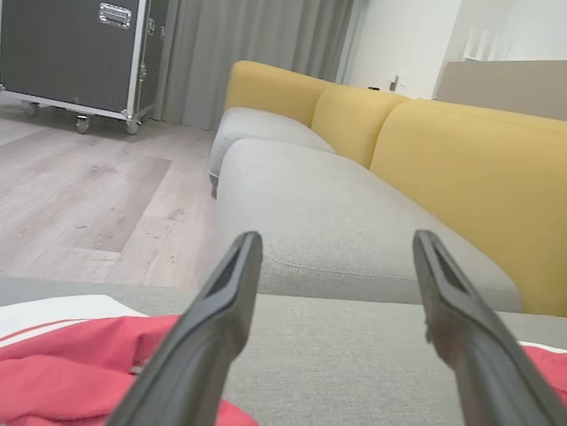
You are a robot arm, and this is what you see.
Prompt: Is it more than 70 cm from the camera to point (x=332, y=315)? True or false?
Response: false

